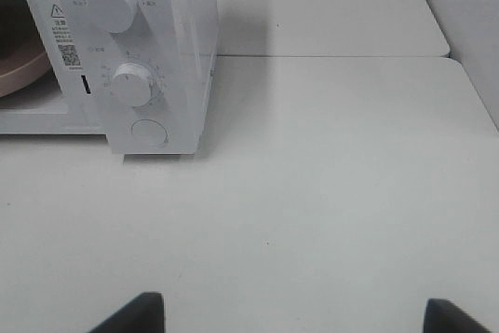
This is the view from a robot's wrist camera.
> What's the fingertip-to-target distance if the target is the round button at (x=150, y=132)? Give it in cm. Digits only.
41.2
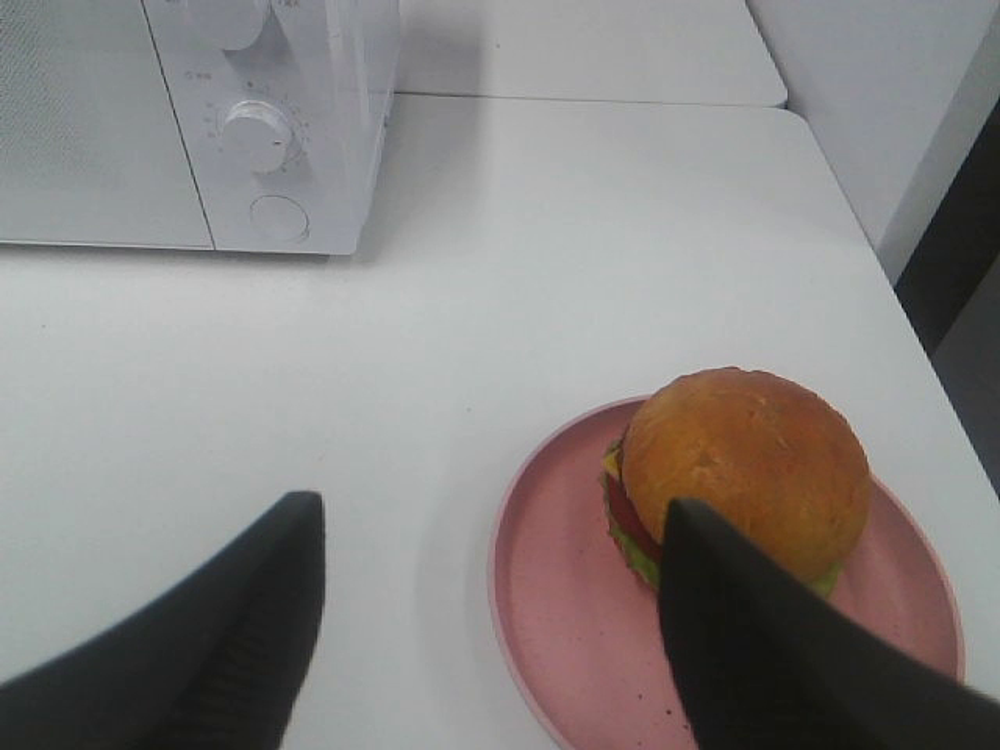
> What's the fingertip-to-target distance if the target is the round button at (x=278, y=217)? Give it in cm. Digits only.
40.8
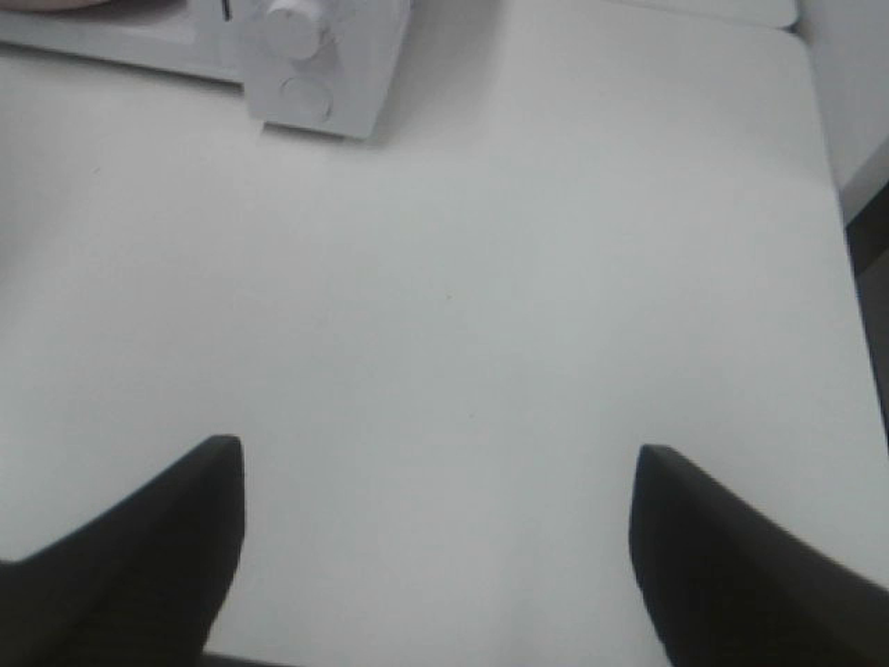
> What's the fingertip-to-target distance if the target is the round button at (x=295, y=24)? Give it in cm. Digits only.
36.9
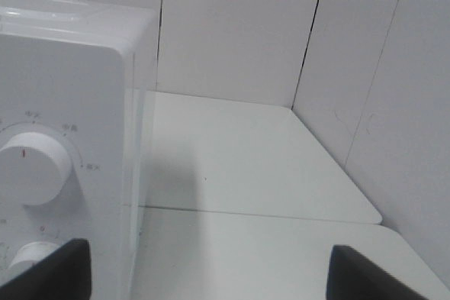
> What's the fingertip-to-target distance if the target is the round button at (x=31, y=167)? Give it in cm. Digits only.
12.3
